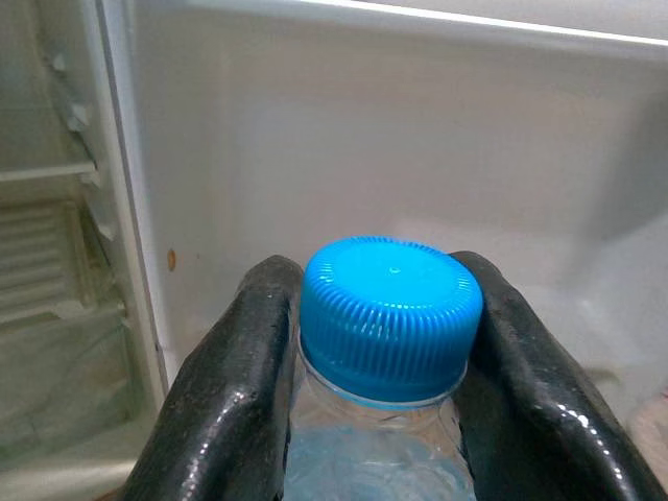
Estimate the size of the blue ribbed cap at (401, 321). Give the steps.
True span ≈ 2.8 cm
Endpoints: (302, 304), (474, 335)
Apparent span = √((474 − 302)² + (335 − 304)²) = 175 px
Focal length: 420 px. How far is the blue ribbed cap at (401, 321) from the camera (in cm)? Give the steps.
Distance = focal length × true span / apparent span = 420 × 2.8 / 175 = 6.7 cm
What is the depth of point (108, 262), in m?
0.527
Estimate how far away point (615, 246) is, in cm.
31.3
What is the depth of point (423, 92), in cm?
24.1
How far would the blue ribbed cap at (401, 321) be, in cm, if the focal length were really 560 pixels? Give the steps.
Distance = focal length × true span / apparent span = 560 × 2.8 / 175 = 9.0 cm
